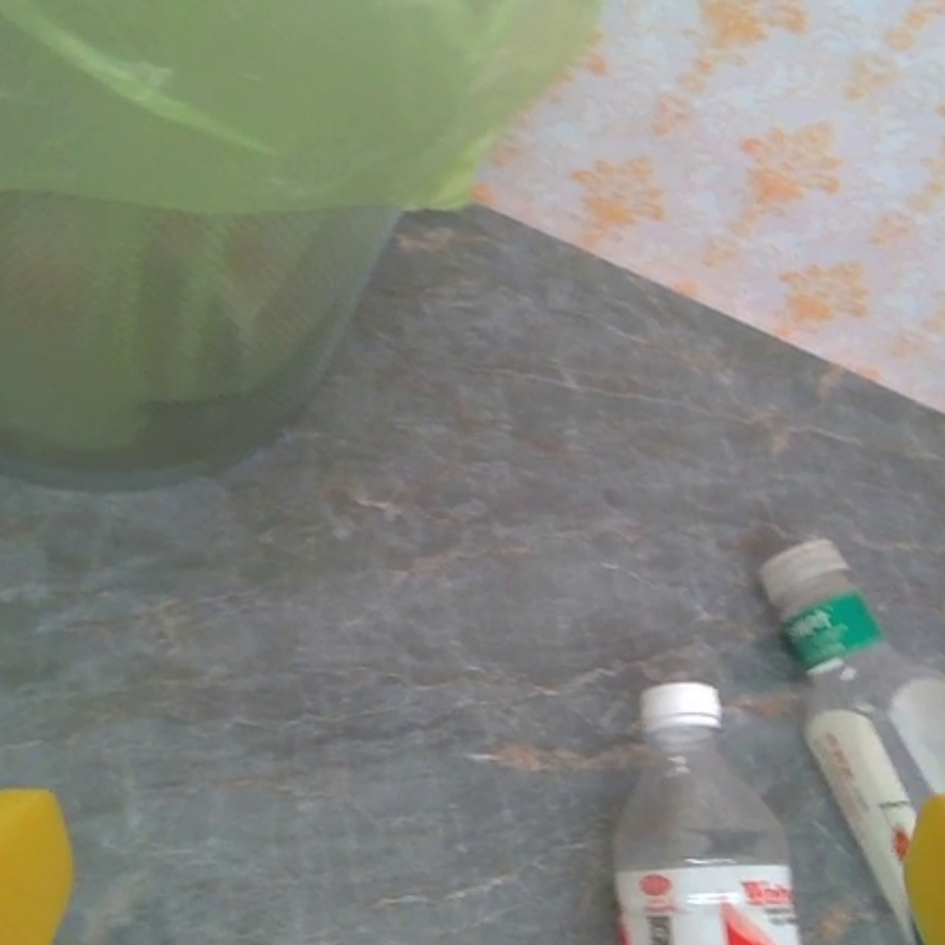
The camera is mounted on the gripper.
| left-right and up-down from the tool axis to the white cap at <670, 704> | 7.5 cm right and 14.8 cm down |
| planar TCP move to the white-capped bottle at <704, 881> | 7.9 cm right and 17.7 cm down |
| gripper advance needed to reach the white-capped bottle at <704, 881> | 14.7 cm |
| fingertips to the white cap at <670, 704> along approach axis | 21.1 cm |
